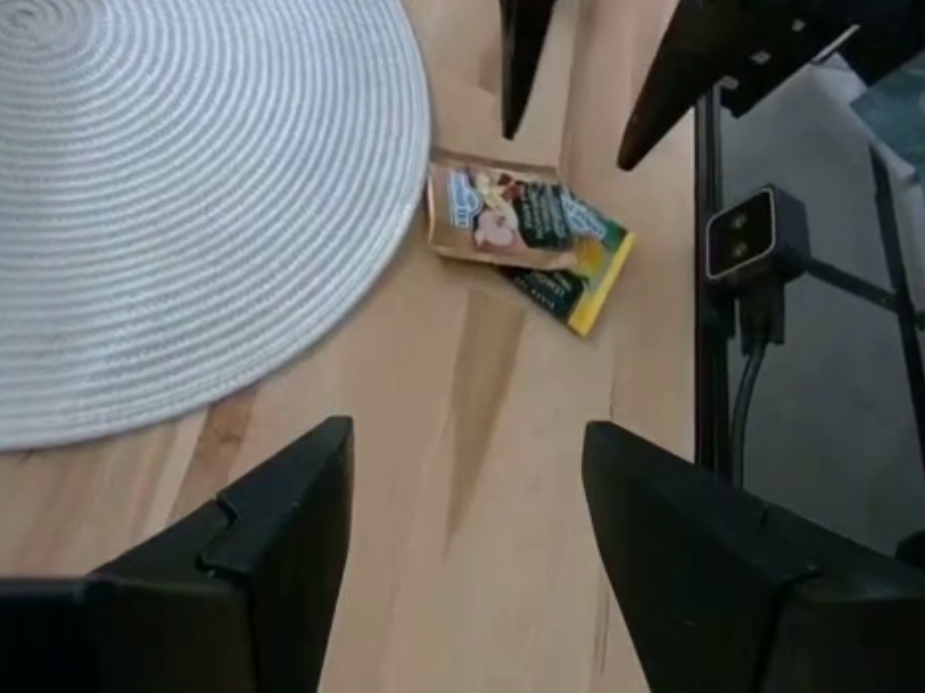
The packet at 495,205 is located 227 mm from the end effector's fingertips.
